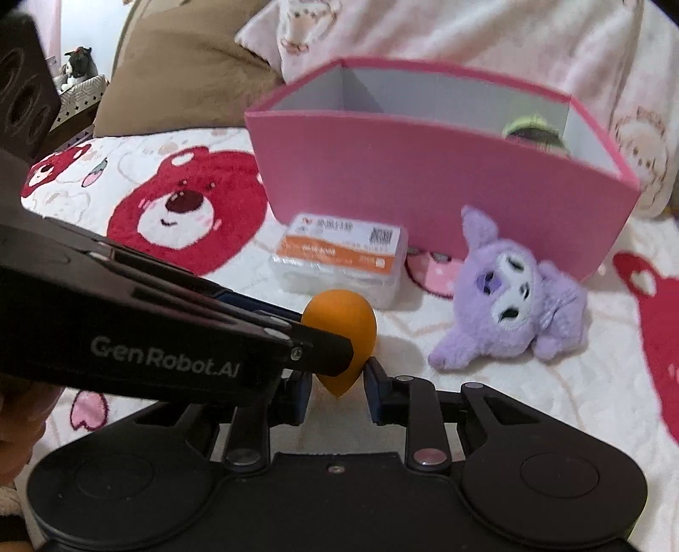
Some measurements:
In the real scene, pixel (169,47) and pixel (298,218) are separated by 54.1 cm, point to point.
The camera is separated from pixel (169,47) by 41.0 cm.
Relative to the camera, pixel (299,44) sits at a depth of 32.9 cm.
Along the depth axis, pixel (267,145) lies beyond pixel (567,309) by 5.3 cm.
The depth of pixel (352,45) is 31.3 cm.
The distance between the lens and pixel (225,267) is 24.7 cm.
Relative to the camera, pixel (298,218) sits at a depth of 23.8 cm.
